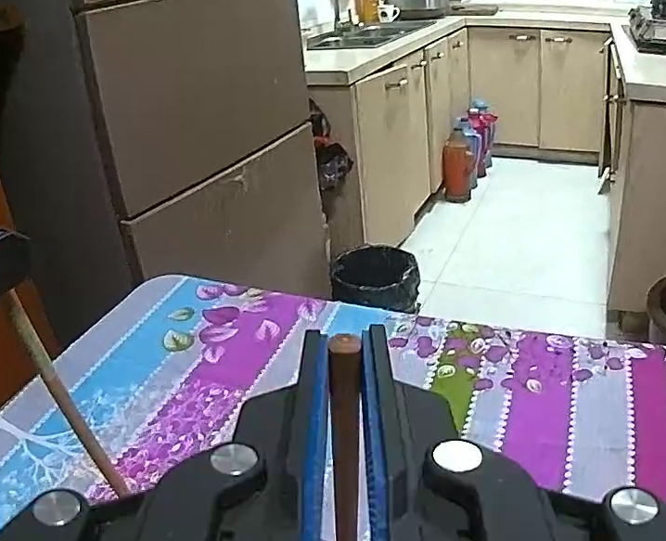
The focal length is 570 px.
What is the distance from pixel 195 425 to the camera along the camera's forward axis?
53.0 cm

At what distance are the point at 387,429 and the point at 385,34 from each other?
2.435m

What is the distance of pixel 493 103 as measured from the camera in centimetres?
288.9

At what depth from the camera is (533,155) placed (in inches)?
117.21

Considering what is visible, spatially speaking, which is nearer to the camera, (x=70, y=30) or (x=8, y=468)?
(x=8, y=468)

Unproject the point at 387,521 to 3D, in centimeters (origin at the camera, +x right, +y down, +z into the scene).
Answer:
(0.7, 3.5, 7.3)

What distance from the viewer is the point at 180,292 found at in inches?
29.08

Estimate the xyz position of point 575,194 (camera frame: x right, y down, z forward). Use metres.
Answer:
(1.174, -0.350, 2.565)

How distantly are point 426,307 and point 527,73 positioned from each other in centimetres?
155.2

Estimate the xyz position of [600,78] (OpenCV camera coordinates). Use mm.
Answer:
(1357, -946, 2533)

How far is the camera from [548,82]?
2694 millimetres

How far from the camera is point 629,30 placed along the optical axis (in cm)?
208.0

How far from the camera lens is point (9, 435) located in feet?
1.705

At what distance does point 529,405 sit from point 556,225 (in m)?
2.003

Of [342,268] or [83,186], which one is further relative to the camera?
[342,268]

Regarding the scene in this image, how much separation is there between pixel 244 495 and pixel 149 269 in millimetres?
922

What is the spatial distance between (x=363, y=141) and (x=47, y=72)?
43.60 inches

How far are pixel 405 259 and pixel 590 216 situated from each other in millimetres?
1152

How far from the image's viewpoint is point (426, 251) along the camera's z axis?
2.261 m

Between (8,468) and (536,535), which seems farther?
(8,468)

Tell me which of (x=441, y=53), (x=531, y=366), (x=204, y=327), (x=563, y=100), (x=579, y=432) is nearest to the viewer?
(x=579, y=432)

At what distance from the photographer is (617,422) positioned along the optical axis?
1.525 feet

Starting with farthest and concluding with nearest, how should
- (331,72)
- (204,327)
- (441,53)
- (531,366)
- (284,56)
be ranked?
(441,53) → (331,72) → (284,56) → (204,327) → (531,366)
